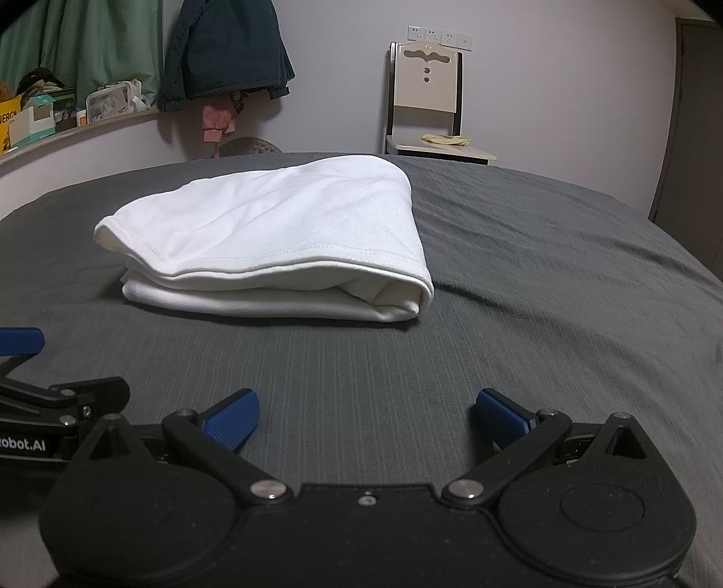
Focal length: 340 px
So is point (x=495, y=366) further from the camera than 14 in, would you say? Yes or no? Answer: no
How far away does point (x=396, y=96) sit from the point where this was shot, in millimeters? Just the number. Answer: 1380
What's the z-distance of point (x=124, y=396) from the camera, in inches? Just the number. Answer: 4.5
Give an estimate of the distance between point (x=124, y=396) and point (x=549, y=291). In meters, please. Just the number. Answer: 0.257
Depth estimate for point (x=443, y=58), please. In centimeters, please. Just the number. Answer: 127.4
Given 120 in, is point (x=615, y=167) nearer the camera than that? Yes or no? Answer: yes
